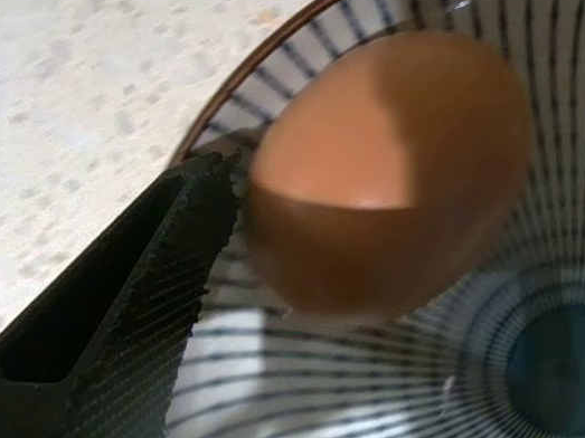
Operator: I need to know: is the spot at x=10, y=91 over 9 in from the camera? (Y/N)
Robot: N
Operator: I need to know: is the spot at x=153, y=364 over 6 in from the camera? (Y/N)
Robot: N
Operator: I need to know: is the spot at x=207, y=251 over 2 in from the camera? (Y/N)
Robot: Y
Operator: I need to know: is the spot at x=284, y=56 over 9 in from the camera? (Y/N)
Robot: N
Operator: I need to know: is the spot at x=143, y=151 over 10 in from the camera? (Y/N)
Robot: N
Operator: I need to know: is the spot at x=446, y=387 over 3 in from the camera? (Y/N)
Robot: Y
